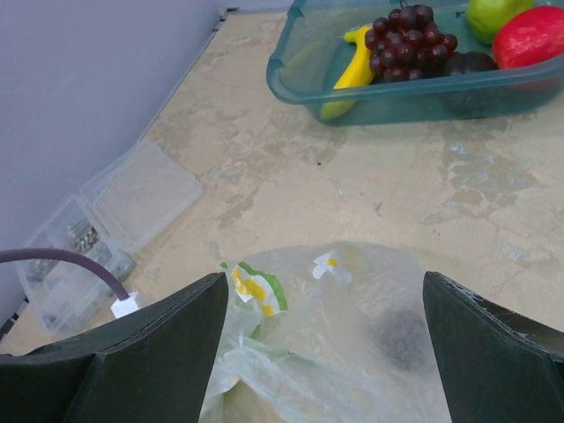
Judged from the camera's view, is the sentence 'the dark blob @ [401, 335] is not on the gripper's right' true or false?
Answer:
False.
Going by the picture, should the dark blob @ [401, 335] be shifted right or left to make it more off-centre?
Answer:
Right.
